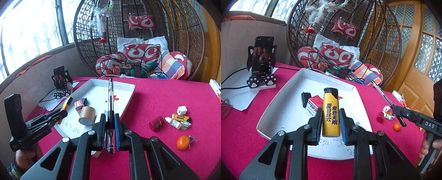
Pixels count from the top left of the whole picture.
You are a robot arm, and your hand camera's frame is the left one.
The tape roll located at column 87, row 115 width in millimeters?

53 millimeters

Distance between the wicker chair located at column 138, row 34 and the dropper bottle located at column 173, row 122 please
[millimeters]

1012 millimeters

